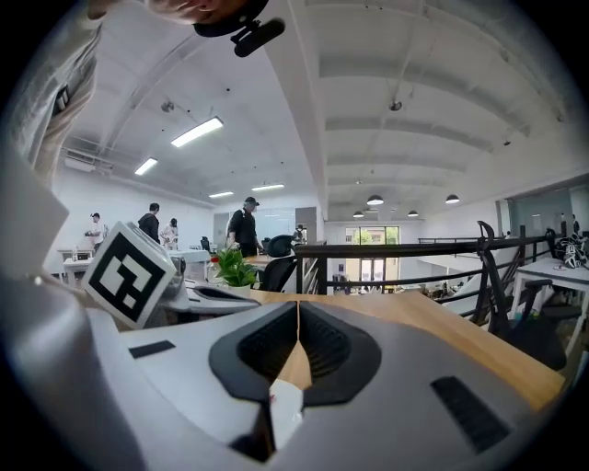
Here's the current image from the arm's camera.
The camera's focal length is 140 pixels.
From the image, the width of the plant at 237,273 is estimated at 15.9 centimetres.
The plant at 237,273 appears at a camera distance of 57.5 centimetres.
